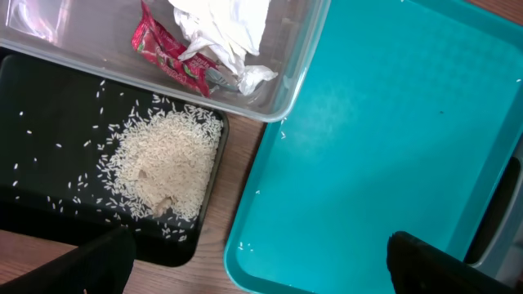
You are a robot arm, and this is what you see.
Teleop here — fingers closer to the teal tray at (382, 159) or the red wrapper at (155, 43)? the red wrapper
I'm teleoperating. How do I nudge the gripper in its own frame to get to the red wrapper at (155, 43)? 4.1 inches left; 2.0 inches up; 7.9 inches forward
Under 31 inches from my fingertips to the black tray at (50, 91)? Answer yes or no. yes
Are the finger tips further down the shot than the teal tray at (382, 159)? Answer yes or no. yes
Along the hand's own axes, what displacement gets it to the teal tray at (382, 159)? 5.9 inches right; 3.5 inches down; 8.8 inches forward
